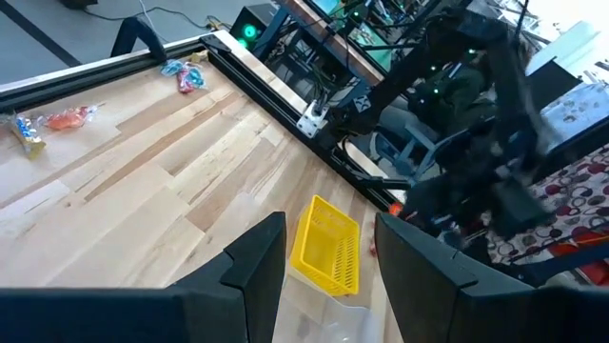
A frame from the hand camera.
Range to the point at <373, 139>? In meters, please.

The point at <373, 139> sits about 2.127 m away.

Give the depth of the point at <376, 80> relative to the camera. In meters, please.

The camera is 1.616 m from the point at <376, 80>.

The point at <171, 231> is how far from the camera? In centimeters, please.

Depth: 41.5 cm.

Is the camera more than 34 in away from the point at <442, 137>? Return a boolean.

true

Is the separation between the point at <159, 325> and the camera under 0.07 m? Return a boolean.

true

